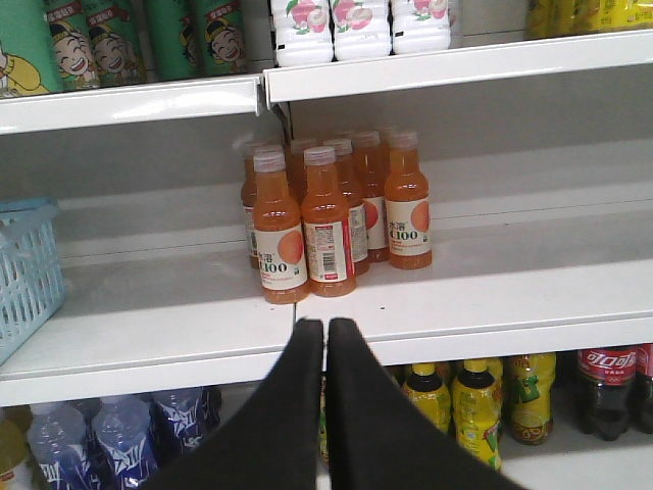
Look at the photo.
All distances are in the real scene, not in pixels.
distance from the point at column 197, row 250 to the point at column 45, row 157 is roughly 28.6 centimeters
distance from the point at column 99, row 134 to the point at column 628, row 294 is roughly 79.4 centimeters
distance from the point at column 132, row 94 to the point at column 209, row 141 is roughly 36.9 centimeters
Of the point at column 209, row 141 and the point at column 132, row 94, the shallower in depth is the point at column 132, row 94.
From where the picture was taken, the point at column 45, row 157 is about 83.7 centimeters away.
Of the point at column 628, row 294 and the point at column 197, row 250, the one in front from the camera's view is the point at column 628, row 294.
